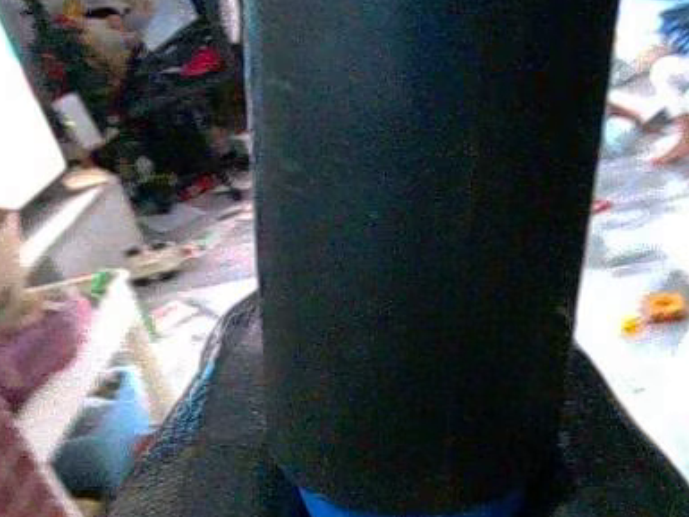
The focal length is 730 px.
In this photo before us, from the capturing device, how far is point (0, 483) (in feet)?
2.866

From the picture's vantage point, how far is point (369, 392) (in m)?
0.055

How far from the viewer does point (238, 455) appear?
6.4cm

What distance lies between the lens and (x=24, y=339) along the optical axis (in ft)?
3.494

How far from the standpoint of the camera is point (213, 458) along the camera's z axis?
6.5 centimetres

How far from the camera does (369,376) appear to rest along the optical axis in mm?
55

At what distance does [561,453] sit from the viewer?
2.57 inches

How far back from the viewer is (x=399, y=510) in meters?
0.057

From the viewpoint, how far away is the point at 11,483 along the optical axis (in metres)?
0.892
